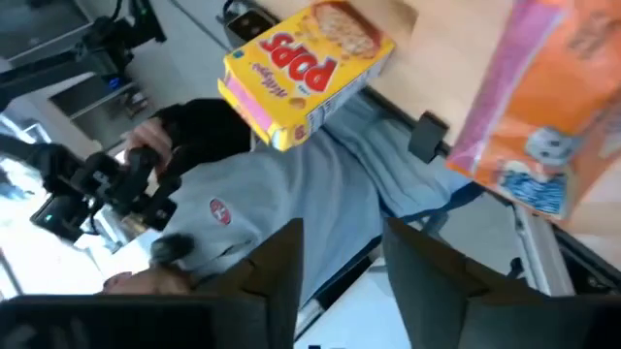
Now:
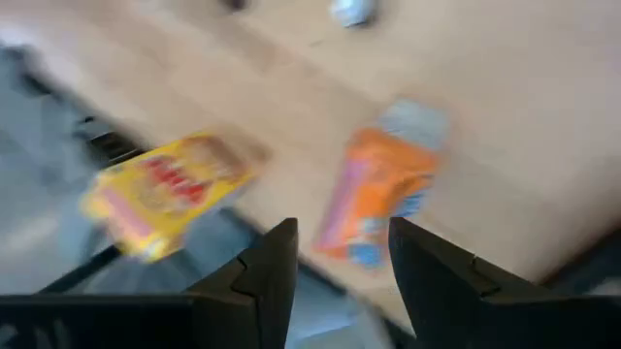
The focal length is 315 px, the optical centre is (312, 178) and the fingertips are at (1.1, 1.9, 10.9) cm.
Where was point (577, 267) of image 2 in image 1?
out of view
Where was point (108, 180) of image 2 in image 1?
[230, 65]
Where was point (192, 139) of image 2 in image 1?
[317, 6]
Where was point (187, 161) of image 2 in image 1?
[308, 37]
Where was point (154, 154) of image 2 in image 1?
[275, 32]
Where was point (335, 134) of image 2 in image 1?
out of view
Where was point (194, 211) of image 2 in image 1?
[316, 100]
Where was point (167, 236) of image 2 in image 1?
[288, 127]
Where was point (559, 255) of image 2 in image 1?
out of view
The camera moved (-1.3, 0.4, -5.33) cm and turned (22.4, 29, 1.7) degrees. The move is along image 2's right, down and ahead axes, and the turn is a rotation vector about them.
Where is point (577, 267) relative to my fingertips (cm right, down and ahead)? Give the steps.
In image 1: out of view, so can't triangulate
Depth by eye ≈ 22.0 cm
Right of the camera ≈ 18.8 cm
Down from the camera ≈ 6.3 cm
Offset = (right, down, depth) - fingertips = (18.8, 6.3, 22.0) - (1.1, 1.9, 10.9) = (17.7, 4.4, 11.1) cm
Between the fingers? no
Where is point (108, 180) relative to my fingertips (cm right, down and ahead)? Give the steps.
In image 1: (230, 65)
Lens distortion: small
Corrected for the turn = (230, 65) rotated by (-22.4, -29, -1.7) degrees = (23, 187)
Parallax in x = 23 - 108 = -85 px
Pixels from centre = 23 - 312 = -289 px
Depth = (focal length × move right - pixels from centre × move ahead) / parallax = (315 × (-1.3) - (-289) × (-5.33)) / (-85) = (-409.5 - 1540.37) / (-85) = -1949.87 / (-85) = 22.9 cm
Right of the camera ≈ -15.1 cm
Down from the camera ≈ 0.2 cm
Offset = (right, down, depth) - fingertips = (-15.1, 0.2, 22.9) - (1.1, 1.9, 10.9) = (-16.2, -1.7, 12.0) cm
Between the fingers? no
